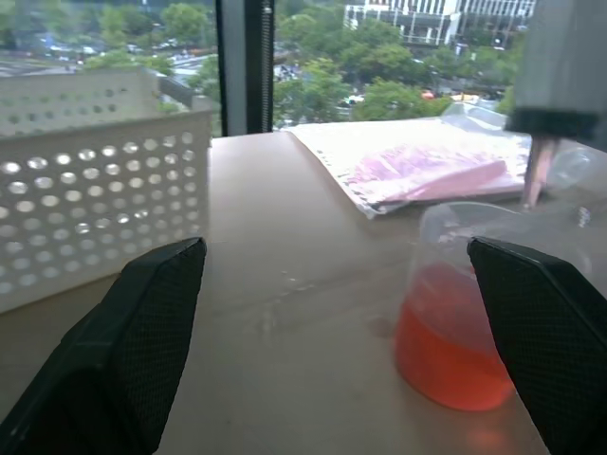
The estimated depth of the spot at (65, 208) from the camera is 0.234 m.
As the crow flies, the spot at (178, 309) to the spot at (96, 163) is 0.190 m.
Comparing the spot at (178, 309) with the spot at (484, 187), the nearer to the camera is the spot at (178, 309).
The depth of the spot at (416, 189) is 0.420 m.
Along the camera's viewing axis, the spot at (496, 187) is 0.431 m out.
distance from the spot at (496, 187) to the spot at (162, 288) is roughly 0.439 m
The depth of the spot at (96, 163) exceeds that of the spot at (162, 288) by 0.158 m.
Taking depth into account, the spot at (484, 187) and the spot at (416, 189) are 0.082 m apart.
